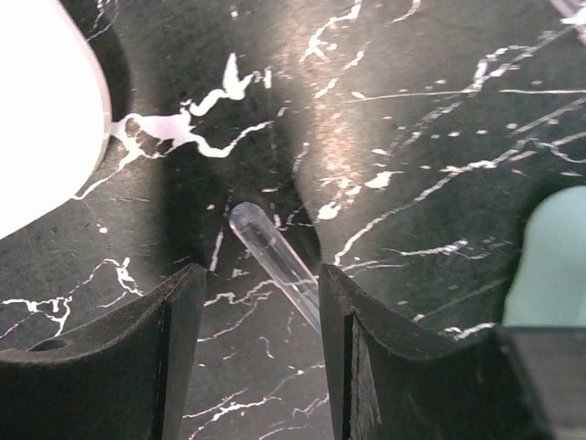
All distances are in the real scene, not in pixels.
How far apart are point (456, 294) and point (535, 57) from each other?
96 millimetres

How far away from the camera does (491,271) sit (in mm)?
174

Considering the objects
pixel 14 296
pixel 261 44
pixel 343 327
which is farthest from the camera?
pixel 14 296

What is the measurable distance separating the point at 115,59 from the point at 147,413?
0.325 feet

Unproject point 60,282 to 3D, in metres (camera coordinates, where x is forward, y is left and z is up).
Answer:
(0.147, 0.088, -0.023)

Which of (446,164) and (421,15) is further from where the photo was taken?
(446,164)

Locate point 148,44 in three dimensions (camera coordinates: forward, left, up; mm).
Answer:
(119, 43, 52)

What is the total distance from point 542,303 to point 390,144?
83 millimetres

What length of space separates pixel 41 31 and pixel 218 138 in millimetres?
56

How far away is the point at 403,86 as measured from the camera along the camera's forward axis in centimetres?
13.5

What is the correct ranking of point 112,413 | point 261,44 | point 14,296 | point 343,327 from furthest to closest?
1. point 14,296
2. point 261,44
3. point 343,327
4. point 112,413

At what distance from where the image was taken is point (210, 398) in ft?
0.602

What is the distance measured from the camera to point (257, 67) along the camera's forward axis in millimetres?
126

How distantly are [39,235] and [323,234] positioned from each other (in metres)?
0.103

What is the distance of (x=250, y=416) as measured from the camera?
0.192 m

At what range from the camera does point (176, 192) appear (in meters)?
0.139

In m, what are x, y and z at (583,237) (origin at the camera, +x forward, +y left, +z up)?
(0.132, -0.095, -0.006)

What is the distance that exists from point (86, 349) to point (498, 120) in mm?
146

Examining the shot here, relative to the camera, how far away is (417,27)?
12.8 cm

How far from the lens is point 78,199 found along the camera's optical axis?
0.135 m

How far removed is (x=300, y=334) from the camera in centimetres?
17.4

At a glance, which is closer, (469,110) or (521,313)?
(469,110)

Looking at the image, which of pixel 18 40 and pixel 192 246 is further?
pixel 192 246
